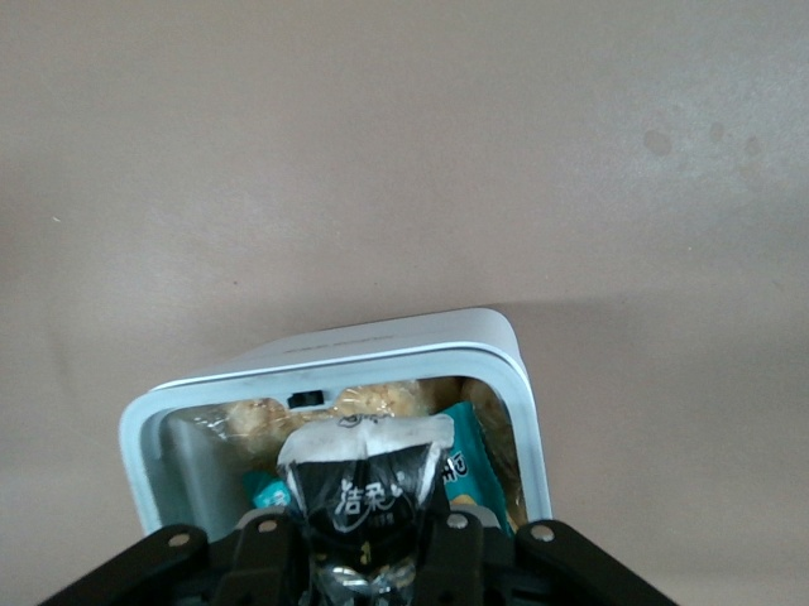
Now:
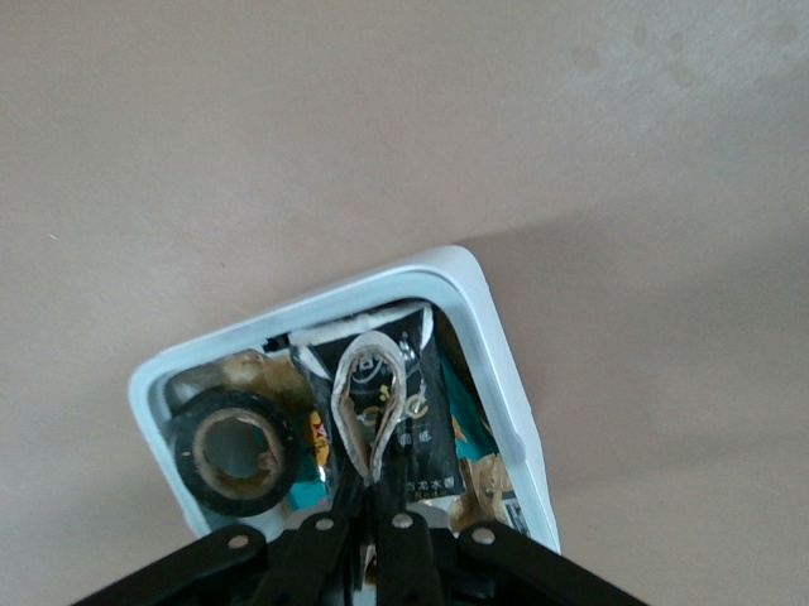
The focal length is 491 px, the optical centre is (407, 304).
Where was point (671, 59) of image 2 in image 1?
[744, 162]
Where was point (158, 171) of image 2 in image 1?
[186, 172]
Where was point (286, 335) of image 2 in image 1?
[319, 393]
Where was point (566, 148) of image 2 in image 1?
[622, 230]
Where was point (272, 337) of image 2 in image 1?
[300, 392]
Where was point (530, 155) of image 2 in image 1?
[583, 230]
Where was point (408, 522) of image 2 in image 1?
on the gripper
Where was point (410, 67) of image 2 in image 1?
[475, 118]
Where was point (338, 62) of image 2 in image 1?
[401, 98]
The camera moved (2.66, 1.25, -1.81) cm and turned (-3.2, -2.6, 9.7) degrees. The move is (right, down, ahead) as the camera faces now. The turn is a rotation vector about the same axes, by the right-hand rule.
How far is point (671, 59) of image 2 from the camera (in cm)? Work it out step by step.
In image 1: (744, 162)
Lens distortion: small
With the camera's turn undone = (744, 162) rotated by (3.2, 2.6, -9.7) degrees = (752, 67)
Shift in x = 752 − 671 = 81 px
Pixels from centre = 752 − 407 = 345 px
Depth = (focal length × move right − pixels from centre × move ahead) ÷ shift = (491 × 2.66 − 345 × (-1.81)) ÷ 81 = (1306.06 − (-624.45)) ÷ 81 = 1930.51 ÷ 81 = 23.8 cm
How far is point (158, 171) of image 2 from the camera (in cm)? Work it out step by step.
In image 1: (186, 172)
Lens distortion: small
With the camera's turn undone = (186, 172) rotated by (3.2, 2.6, -9.7) degrees = (188, 183)
Shift in x = 188 − 158 = 30 px
Pixels from centre = 188 − 407 = -219 px
Depth = (focal length × move right − pixels from centre × move ahead) ÷ shift = (491 × 2.66 − (-219) × (-1.81)) ÷ 30 = (1306.06 − 396.39) ÷ 30 = 909.67 ÷ 30 = 30.3 cm
